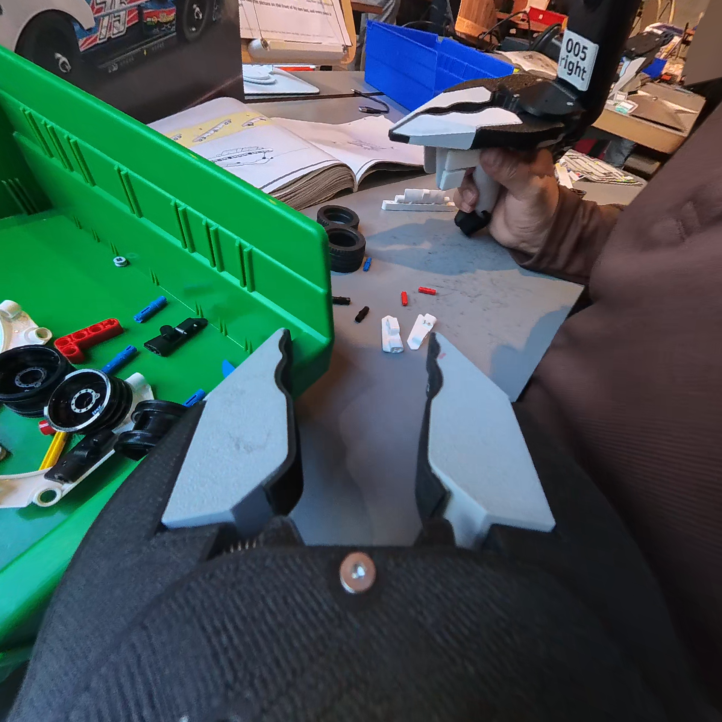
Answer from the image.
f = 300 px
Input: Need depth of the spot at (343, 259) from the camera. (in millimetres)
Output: The camera is separated from the spot at (343, 259) by 262 millimetres.
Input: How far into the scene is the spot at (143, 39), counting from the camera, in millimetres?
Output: Relative to the camera, the spot at (143, 39) sits at a depth of 315 millimetres.
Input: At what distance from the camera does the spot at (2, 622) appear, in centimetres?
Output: From the lens, the spot at (2, 622) is about 8 centimetres away.
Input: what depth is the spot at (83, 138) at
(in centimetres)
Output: The camera is separated from the spot at (83, 138) by 17 centimetres.
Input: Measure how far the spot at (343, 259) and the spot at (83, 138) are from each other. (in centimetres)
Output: The actual distance between the spot at (343, 259) and the spot at (83, 138) is close to 17 centimetres.
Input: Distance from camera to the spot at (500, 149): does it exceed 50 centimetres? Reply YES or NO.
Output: NO
